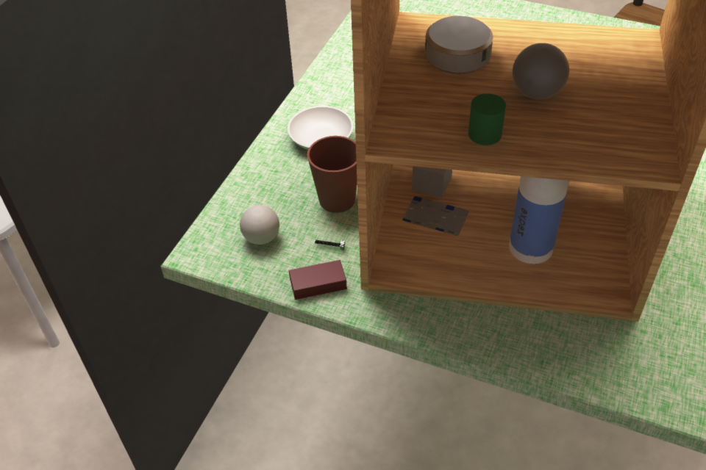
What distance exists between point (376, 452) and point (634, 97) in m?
1.240

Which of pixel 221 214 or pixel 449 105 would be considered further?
pixel 221 214

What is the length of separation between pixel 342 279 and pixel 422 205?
188mm

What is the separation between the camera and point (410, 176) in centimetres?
124.8

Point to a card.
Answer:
(435, 215)

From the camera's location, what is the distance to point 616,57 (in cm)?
104.1

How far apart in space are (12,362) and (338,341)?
0.877 m

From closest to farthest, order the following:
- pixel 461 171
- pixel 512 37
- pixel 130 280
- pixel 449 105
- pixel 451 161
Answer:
pixel 451 161
pixel 449 105
pixel 512 37
pixel 461 171
pixel 130 280

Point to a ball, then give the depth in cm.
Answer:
(540, 71), 93.9 cm

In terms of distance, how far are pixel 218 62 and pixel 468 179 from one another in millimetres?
643

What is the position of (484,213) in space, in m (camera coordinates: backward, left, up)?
(-1.191, -0.192, 0.032)

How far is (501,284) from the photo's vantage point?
1.100 m

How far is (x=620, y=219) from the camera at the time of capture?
3.855ft

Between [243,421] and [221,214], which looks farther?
[243,421]

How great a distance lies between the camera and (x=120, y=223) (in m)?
1.448

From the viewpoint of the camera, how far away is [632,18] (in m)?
2.379

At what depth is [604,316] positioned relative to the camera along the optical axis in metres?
1.070

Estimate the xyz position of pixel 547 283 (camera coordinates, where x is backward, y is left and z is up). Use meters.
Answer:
(-1.099, -0.263, -0.066)

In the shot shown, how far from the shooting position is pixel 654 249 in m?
0.972
